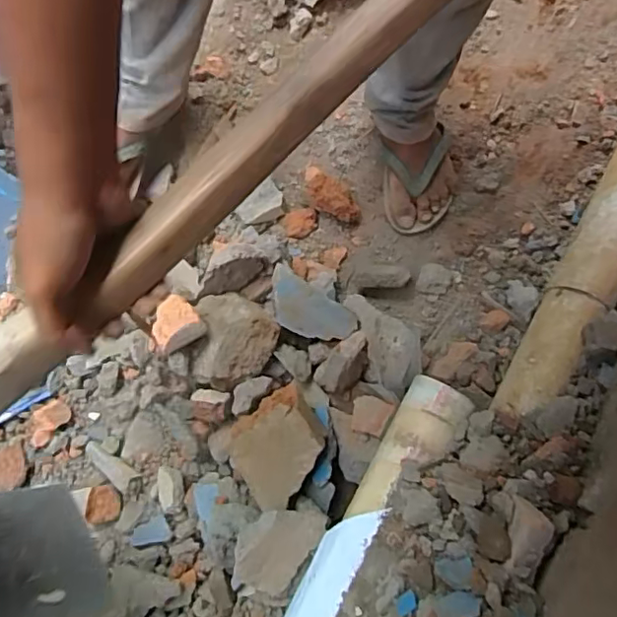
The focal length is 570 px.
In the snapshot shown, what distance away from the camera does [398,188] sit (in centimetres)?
87.2

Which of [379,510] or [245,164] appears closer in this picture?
[245,164]

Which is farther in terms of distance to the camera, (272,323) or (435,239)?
(435,239)

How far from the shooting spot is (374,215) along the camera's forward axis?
0.900 meters

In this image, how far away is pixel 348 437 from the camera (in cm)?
70.5

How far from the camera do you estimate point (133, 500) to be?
75.2 cm

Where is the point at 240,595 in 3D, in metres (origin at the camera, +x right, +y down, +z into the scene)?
(-0.080, 0.339, 0.674)

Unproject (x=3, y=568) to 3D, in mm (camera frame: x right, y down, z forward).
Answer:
(-280, 239, 525)

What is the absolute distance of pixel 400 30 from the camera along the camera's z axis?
0.374m

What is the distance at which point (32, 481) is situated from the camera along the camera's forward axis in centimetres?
75.9

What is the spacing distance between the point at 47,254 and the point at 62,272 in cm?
1.3

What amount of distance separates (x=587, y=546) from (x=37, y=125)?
0.528 m

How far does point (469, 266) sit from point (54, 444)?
646 millimetres

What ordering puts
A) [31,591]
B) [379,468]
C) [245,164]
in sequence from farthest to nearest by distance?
[379,468]
[31,591]
[245,164]

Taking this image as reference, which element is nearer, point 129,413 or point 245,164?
point 245,164

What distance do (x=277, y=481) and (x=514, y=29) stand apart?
2.742 ft

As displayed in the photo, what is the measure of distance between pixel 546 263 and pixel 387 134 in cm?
31.2

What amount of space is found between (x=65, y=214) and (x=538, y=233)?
0.749 meters

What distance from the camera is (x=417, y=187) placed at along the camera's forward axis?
2.796 ft

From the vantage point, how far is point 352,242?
2.889ft

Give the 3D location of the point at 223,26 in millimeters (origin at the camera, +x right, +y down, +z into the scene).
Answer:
(-145, -479, 968)

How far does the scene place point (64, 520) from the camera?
0.589 metres

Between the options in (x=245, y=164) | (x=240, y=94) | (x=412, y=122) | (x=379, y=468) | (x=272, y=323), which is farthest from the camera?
(x=240, y=94)
